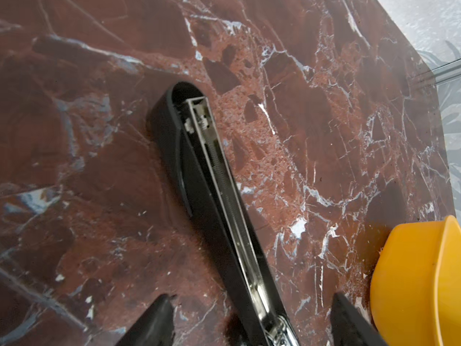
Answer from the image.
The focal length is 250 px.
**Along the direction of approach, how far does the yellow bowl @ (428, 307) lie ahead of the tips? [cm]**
Around 7.6 centimetres forward.

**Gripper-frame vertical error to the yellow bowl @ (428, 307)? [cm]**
Go 10.9 centimetres down.

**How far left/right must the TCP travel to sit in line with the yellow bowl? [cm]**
Probably 15.6 centimetres to the right.

